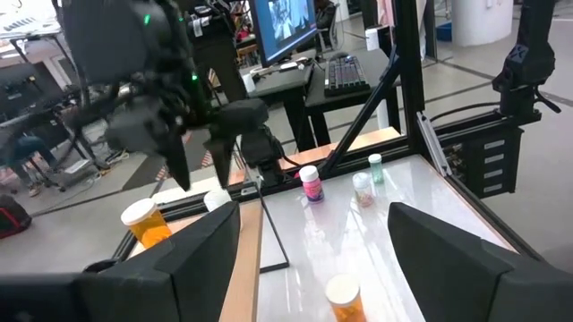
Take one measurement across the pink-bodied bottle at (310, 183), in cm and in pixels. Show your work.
Real size ≈ 8.1 cm
Opposite edges: (306, 167), (316, 202)
Size in pixels = sqrt((316 - 306)^2 + (202 - 167)^2) = 36 px
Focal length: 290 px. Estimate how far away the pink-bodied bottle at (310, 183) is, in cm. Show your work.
Depth = focal length * real size / size in pixels = 290 * 8.1 / 36 = 65.2 cm
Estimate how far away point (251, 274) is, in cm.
32.4
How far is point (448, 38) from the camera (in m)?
3.866
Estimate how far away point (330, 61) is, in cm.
133.4
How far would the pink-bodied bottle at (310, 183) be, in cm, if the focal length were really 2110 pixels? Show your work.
Depth = focal length * real size / size in pixels = 2110 * 8.1 / 36 = 474.8 cm
